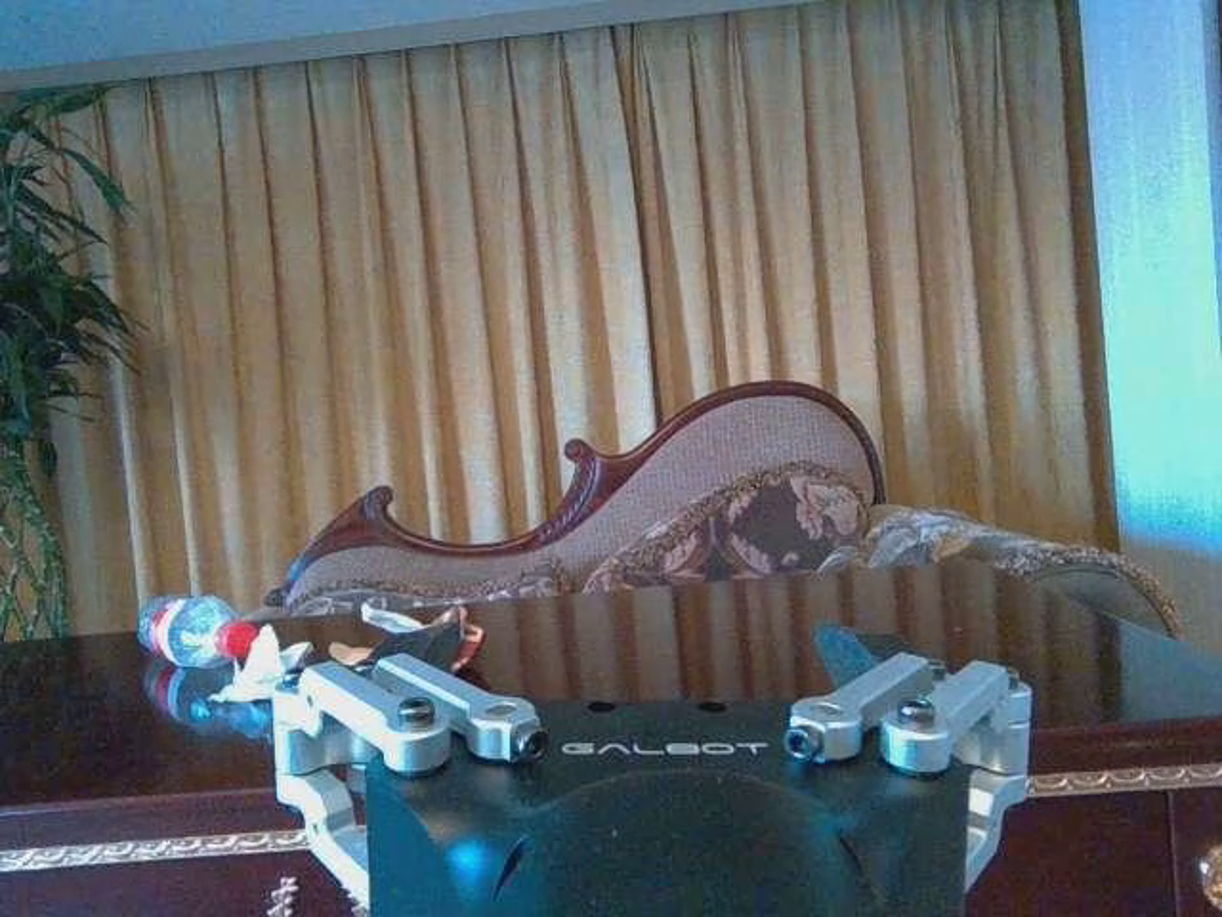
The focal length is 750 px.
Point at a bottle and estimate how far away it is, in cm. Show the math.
Location: (193, 631)
Edges: (197, 597), (197, 667)
Size in the image = 667 - 597 = 70 px
Actual size ≈ 6.7 cm
Distance from the camera = focal length × actual size / size in the image = 750 × 6.7 / 70 = 71.8 cm
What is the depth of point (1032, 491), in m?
2.58
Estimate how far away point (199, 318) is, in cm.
258.7
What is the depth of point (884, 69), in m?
2.53
